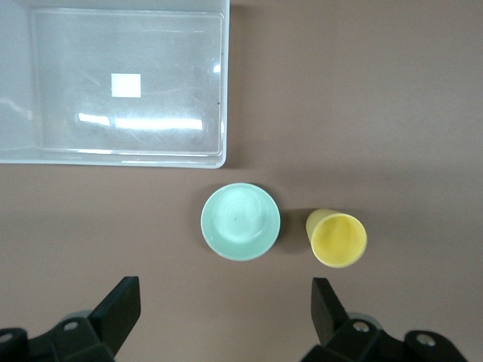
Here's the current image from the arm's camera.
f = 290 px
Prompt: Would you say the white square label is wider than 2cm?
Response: Yes

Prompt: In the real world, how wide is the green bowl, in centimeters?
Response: 12.3

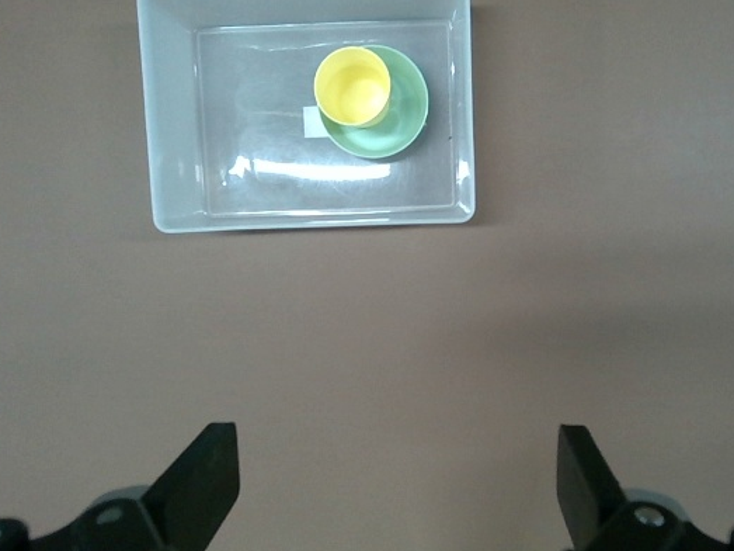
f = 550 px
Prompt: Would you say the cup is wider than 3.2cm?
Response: Yes

